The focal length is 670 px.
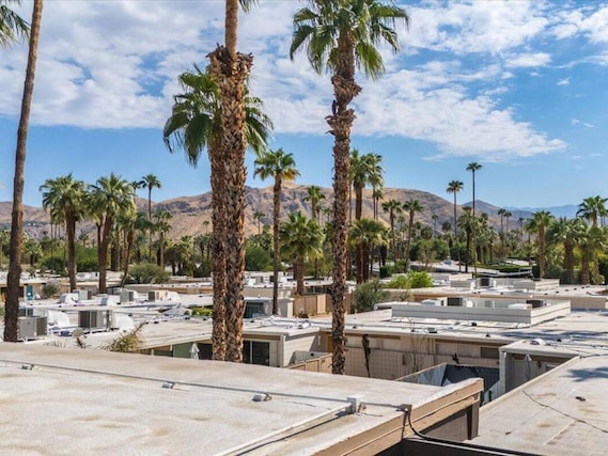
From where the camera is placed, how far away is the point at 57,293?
175 feet

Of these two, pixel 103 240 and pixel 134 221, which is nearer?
pixel 103 240

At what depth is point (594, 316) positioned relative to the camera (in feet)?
100

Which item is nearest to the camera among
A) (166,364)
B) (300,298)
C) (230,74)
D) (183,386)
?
(183,386)

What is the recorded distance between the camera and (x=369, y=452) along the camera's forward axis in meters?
5.69

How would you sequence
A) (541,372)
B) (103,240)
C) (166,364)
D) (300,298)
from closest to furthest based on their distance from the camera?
(166,364) → (541,372) → (300,298) → (103,240)

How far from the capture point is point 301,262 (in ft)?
159

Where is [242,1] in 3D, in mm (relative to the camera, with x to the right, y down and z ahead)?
(-1640, -5996, 17666)

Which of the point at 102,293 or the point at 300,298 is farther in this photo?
the point at 102,293

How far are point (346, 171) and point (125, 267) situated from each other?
1825 inches

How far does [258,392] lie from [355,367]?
58.5 feet

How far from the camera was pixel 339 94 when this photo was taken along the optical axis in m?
19.8

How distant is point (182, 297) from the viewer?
4599cm

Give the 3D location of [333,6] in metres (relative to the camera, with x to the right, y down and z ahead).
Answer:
(0.90, -6.66, 20.09)

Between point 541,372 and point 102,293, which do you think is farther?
point 102,293

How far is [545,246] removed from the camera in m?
74.0

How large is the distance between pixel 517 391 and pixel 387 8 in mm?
12060

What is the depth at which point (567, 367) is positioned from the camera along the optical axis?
1746 centimetres

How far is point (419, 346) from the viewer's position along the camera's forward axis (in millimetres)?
23634

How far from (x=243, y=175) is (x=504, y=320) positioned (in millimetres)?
15160

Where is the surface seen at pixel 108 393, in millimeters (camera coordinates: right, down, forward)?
(-2234, 1892, 7634)

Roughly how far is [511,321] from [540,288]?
74.9ft

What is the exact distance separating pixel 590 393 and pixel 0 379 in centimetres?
1174
